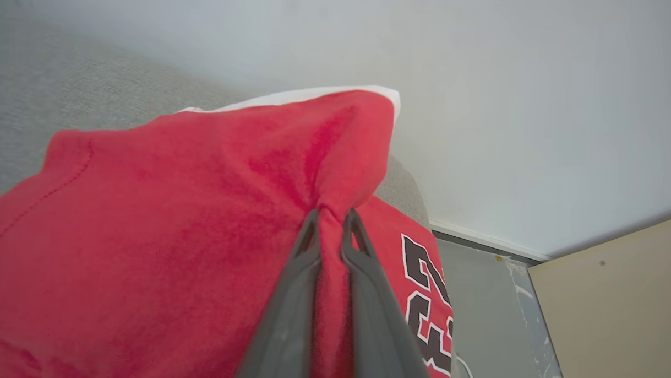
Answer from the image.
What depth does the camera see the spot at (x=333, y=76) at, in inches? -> 15.1 in from the camera.
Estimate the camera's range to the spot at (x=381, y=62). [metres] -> About 0.367 m.
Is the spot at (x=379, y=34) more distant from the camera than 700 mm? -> No
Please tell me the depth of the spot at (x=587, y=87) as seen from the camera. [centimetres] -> 37.2 cm from the camera.
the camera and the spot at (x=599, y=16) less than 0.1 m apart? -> No
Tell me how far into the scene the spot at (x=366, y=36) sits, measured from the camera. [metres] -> The depth is 0.344 m.
